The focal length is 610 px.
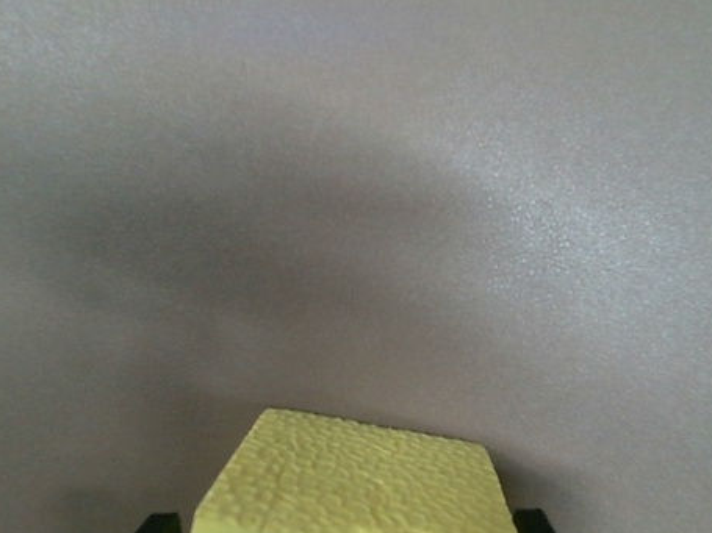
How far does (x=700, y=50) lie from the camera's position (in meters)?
0.14

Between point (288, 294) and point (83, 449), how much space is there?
0.229 ft

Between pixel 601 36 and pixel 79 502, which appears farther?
pixel 79 502

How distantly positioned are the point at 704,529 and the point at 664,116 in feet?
0.35

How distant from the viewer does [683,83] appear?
142mm

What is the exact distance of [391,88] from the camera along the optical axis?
148 mm

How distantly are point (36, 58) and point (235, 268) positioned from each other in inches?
2.76

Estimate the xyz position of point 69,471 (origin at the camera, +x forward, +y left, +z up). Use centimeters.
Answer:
(16.2, 7.7, -5.5)

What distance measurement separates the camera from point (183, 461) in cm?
16.0

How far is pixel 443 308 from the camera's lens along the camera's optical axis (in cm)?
15.1

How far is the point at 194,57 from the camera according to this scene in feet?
0.50

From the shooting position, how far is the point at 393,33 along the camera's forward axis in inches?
5.77

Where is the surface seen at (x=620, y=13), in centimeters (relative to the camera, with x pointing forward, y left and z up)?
(14.2, -6.2, 6.0)

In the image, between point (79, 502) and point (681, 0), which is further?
point (79, 502)

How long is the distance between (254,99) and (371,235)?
43 mm

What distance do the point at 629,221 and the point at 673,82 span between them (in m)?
0.03

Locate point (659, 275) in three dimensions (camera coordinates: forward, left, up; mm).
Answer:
(146, -75, -2)

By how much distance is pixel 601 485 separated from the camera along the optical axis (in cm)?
15.1

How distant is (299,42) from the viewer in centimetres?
14.9

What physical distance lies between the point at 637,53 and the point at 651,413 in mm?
89
